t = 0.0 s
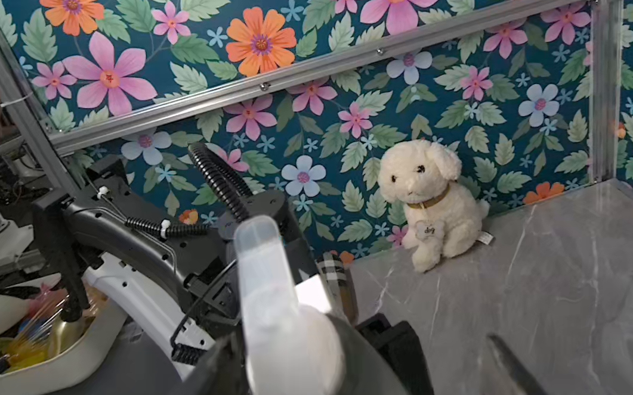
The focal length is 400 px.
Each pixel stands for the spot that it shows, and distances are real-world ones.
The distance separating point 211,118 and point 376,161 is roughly 12.9 inches.
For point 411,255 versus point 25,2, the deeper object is point 411,255.
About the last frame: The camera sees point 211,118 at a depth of 28.9 inches.
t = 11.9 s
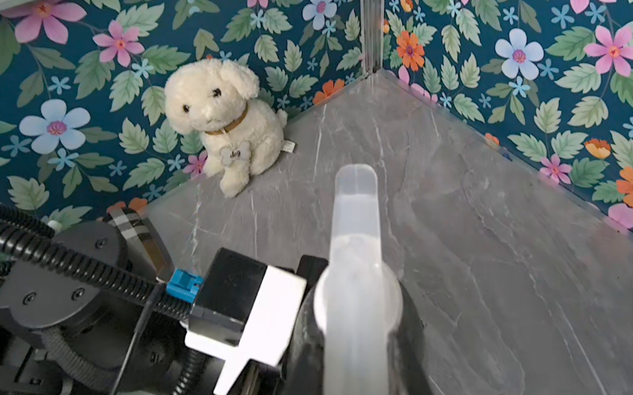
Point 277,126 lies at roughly 30.3 inches from the camera.
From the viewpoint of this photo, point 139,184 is 31.0 inches away.
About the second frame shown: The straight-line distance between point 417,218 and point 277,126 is 12.1 inches.
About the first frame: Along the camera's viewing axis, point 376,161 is 31.7 inches out.
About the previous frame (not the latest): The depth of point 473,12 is 25.7 inches.
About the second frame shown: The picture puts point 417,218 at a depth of 27.3 inches.
